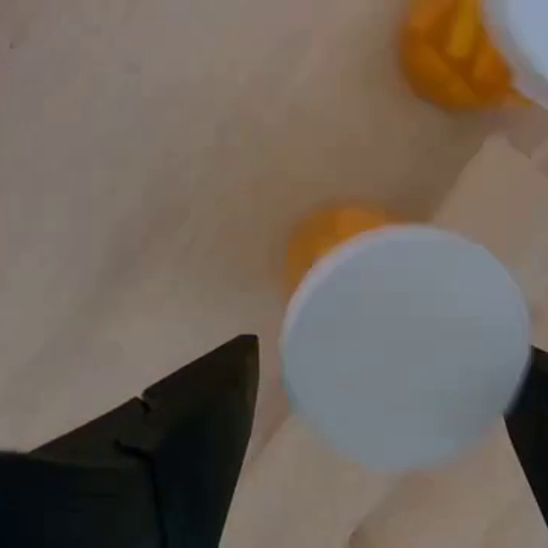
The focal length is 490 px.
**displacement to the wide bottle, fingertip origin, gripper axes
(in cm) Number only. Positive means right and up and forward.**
(+0.1, +1.8, -2.5)

